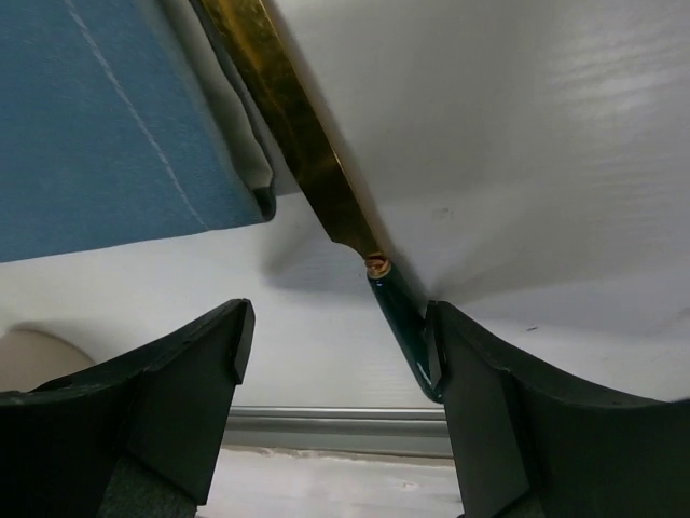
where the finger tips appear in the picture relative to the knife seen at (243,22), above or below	below
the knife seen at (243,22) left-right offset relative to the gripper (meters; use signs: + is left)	0.019
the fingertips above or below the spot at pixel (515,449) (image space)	above
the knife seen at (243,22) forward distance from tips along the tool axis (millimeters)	18
